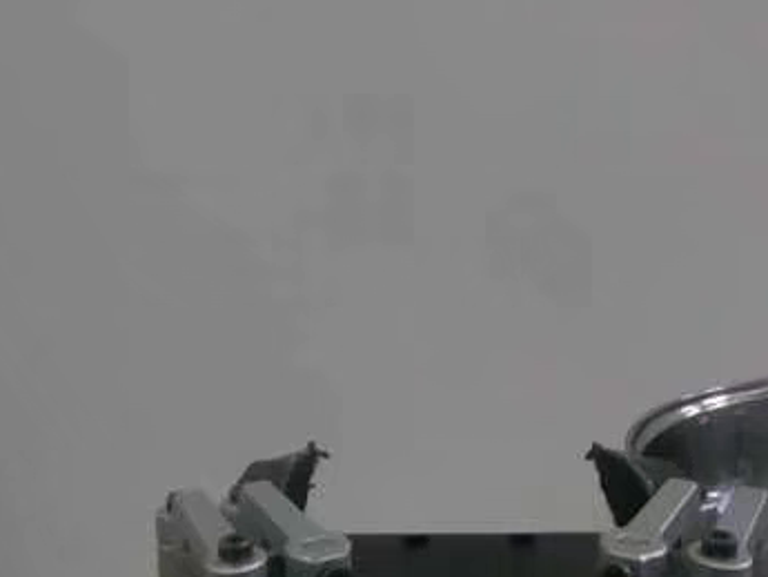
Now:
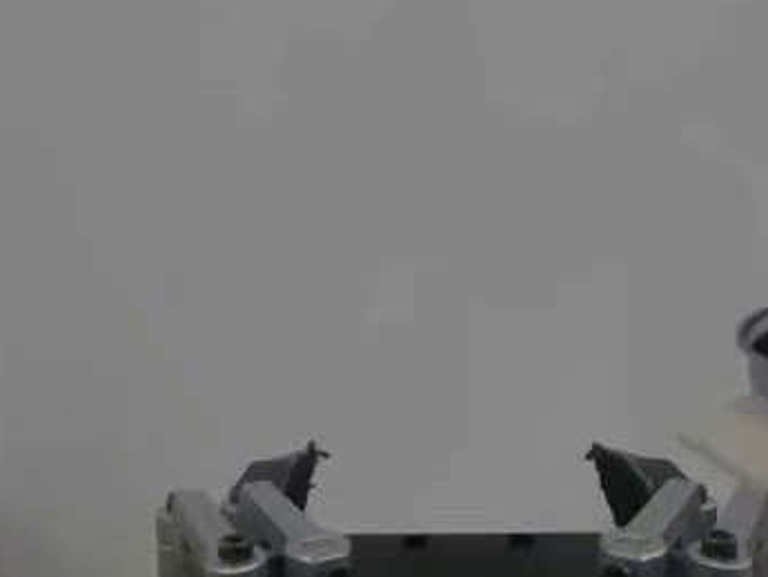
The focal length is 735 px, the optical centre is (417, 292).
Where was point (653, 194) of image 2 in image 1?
[582, 269]
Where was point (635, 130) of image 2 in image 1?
[568, 204]
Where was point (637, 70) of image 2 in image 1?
[574, 146]
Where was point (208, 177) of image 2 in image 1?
[138, 218]
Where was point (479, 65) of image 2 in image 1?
[418, 129]
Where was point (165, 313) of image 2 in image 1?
[84, 351]
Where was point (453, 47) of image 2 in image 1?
[393, 110]
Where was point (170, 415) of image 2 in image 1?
[80, 455]
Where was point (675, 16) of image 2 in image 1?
[614, 97]
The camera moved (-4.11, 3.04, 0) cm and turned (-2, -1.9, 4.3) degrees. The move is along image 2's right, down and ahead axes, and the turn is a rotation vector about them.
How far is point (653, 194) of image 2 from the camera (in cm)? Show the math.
Same point in image 1: (582, 269)
Lens distortion: small
With the camera's turn undone = (582, 269) rotated by (2, 1.9, -4.3) degrees = (605, 230)
Shift in x = 605 - 653 = -48 px
Pixels from centre = 605 - 417 = 188 px
Depth = (focal length * move right - pixels from centre * move ahead) / shift = (735 * (-4.11) - 188 * 0) / (-48) = (-3020.85 - 0) / (-48) = -3020.85 / (-48) = 62.9 cm
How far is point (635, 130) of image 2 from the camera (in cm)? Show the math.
Same point in image 1: (568, 204)
Lens distortion: small
With the camera's turn undone = (568, 204) rotated by (2, 1.9, -4.3) degrees = (586, 165)
Shift in x = 586 - 635 = -49 px
Pixels from centre = 586 - 417 = 169 px
Depth = (focal length * move right - pixels from centre * move ahead) / shift = (735 * (-4.11) - 169 * 0) / (-49) = (-3020.85 - 0) / (-49) = -3020.85 / (-49) = 61.6 cm
